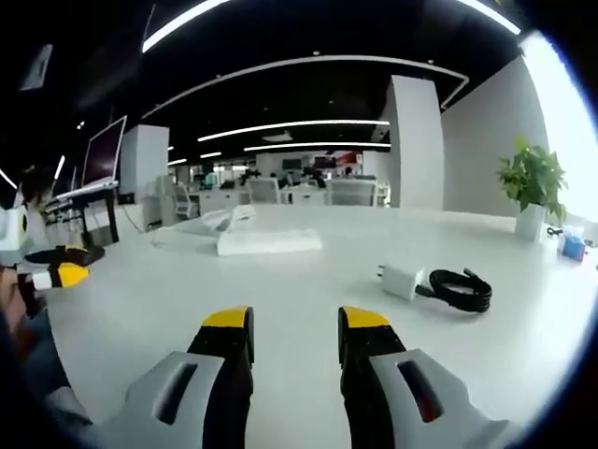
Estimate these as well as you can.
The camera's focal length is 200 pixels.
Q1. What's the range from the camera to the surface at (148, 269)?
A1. About 273 mm.

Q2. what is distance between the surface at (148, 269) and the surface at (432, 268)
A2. About 498 mm.

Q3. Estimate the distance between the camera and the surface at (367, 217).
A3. About 720 mm.

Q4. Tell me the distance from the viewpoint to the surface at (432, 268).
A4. About 277 mm.

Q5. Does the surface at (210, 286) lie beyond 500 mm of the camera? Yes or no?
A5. No.

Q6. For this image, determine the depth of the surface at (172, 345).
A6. About 127 mm.

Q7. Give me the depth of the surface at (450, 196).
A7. About 2837 mm.

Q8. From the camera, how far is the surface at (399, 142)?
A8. About 2384 mm.

